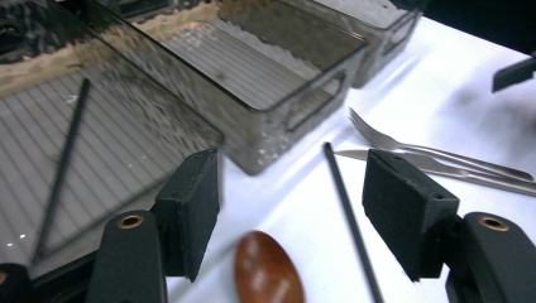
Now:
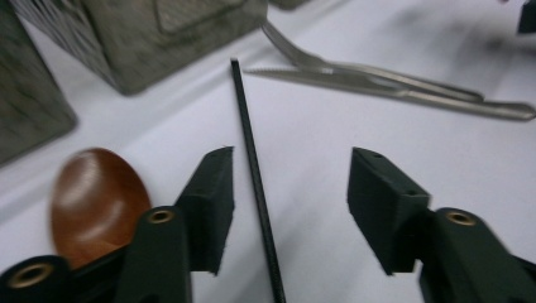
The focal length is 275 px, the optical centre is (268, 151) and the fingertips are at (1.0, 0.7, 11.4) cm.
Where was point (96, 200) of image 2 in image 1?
[255, 267]
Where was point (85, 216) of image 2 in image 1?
[250, 277]
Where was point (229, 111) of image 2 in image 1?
[330, 190]
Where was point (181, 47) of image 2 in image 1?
[292, 137]
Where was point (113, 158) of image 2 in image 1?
[267, 238]
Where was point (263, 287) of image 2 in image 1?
out of view
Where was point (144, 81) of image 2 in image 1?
[266, 165]
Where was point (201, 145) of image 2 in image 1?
[316, 221]
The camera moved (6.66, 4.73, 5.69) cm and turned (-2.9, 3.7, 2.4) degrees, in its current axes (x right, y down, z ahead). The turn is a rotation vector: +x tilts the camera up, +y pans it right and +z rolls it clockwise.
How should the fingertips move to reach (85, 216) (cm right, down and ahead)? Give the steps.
Match in image 1: (250, 277)
Lens distortion: small
Without the rotation = (250, 277) rotated by (2.9, -3.7, -2.4) degrees = (238, 262)
Parallax in x = 238 - 85 = 153 px
Pixels from centre = 238 - 268 = -30 px
Depth = (focal length * move right - pixels from centre * move ahead) / parallax = (275 * 6.66 - (-30) * 5.69) / 153 = (1831.5 - (-170.7)) / 153 = 2002.2 / 153 = 13.1 cm
Right of the camera = (x - centre x) * depth / focal length = (85 - 268) * 13.1 / 275 = -8.7 cm
Down from the camera = (y - centre y) * depth / focal length = (216 - 151) * 13.1 / 275 = 3.1 cm
Offset = (right, down, depth) - fingertips = (-8.7, 3.1, 13.1) - (1.0, 0.7, 11.4) = (-9.7, 2.4, 1.7) cm
Is that point where the fingertips would close? no
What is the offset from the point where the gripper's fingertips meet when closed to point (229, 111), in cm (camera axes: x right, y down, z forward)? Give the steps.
Match in image 1: (330, 190)
Lens distortion: small
Without the rotation = (330, 190) rotated by (2.9, -3.7, -2.4) degrees = (313, 173)
Parallax in x = 313 - 229 = 84 px
Pixels from centre = 313 - 268 = 45 px
Depth = (focal length * move right - pixels from centre * move ahead) / parallax = (275 * 6.66 - 45 * 5.69) / 84 = (1831.5 - 256.05) / 84 = 1575.45 / 84 = 18.8 cm
Right of the camera = (x - centre x) * depth / focal length = (229 - 268) * 18.8 / 275 = -2.7 cm
Down from the camera = (y - centre y) * depth / focal length = (111 - 151) * 18.8 / 275 = -2.7 cm
Offset = (right, down, depth) - fingertips = (-2.7, -2.7, 18.8) - (1.0, 0.7, 11.4) = (-3.7, -3.4, 7.4) cm
Is that point where the fingertips would close? no
